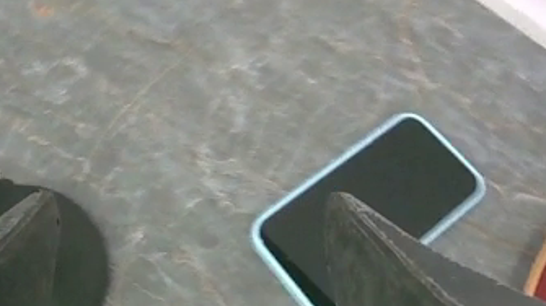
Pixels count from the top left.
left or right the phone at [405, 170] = Right
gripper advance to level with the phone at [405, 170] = 0.165m
